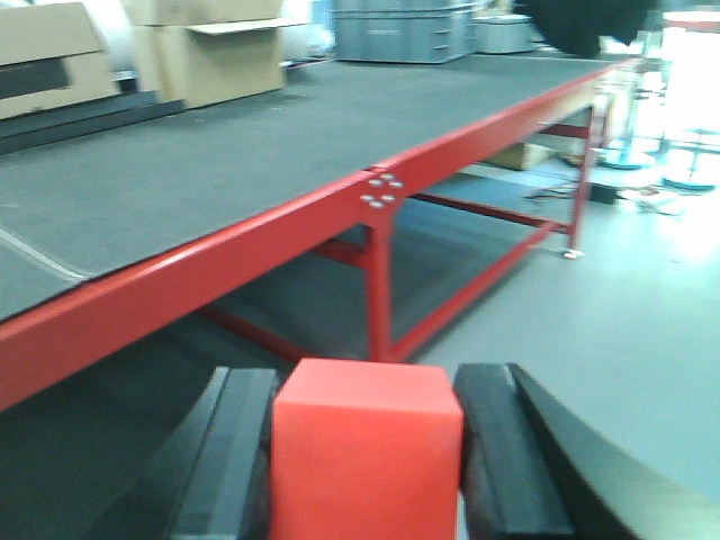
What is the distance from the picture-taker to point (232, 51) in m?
1.741

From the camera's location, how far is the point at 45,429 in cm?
159.6

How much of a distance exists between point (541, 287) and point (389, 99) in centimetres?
93.5

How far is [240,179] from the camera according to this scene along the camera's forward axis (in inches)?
44.93

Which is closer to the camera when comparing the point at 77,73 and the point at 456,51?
the point at 77,73

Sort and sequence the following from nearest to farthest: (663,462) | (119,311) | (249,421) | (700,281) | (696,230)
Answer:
(249,421) < (119,311) < (663,462) < (700,281) < (696,230)

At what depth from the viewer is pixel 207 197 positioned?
1064mm

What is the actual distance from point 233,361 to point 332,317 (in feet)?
1.261

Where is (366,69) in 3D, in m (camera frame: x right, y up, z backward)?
(0.027, 0.731, -2.254)

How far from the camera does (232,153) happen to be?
1294 mm

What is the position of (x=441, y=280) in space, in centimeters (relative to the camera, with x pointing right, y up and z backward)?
(32.4, -12.2, -219.2)

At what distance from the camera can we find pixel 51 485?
1.417 meters

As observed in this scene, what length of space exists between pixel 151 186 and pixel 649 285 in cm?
179.6

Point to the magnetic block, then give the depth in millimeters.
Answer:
[366,451], 102 millimeters

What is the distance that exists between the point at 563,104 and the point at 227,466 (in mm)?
1875

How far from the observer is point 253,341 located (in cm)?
178.0

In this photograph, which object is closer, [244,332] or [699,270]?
[244,332]

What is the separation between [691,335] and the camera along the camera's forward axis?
180.2cm
